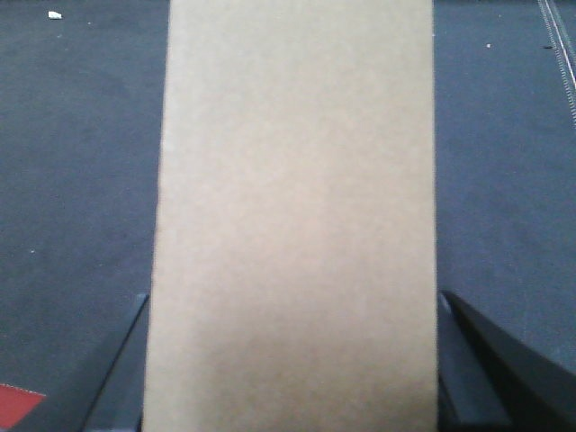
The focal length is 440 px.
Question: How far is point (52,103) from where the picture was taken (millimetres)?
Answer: Close to 751 millimetres.

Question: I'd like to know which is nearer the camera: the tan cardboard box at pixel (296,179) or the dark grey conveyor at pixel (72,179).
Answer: The tan cardboard box, I think.

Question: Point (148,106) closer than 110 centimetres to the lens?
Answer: yes

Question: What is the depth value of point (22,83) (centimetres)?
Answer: That's 82 centimetres.

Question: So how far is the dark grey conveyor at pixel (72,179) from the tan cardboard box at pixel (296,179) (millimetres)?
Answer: Looks like 594 millimetres.

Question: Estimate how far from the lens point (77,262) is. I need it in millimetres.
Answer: Close to 497 millimetres.

